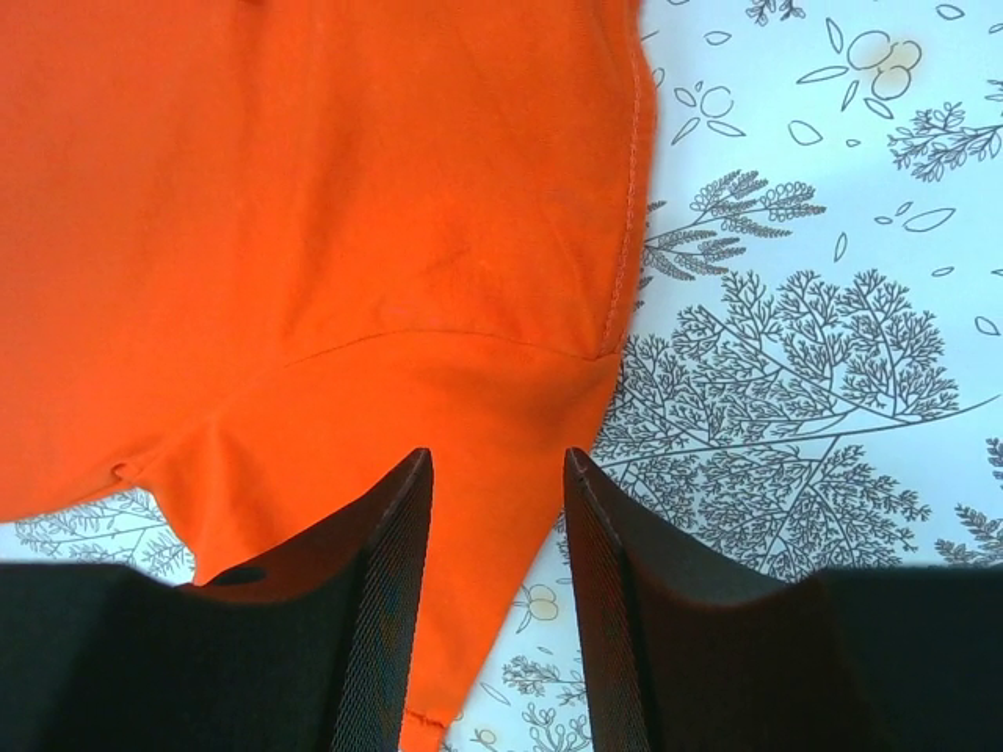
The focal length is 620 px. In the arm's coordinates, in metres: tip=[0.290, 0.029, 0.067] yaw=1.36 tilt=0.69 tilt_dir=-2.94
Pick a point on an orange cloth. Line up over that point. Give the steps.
Orange cloth: at (318, 238)
Going straight down, the gripper lands at: (549, 404)
Error right in the picture ≈ -0.081 m
Error up in the picture ≈ 0.051 m
Picture right, in the arm's axes = (cos(yaw), sin(yaw)) = (cos(1.36), sin(1.36)) = (0.209, 0.978)
Picture up, in the arm's axes = (-sin(yaw), cos(yaw)) = (-0.978, 0.209)
Move = error right × picture right + error up × picture up = -0.081 × (0.209, 0.978) + 0.051 × (-0.978, 0.209) = (-0.067, -0.069) m
Target = tip + move = (0.290, 0.029) + (-0.067, -0.069) = (0.223, -0.040) m
Length of the move = √((-0.067)² + (-0.069)²) = 0.096 m
Lined up to begin with (within 0.02 m)? 0.096 ≥ 0.02, so no
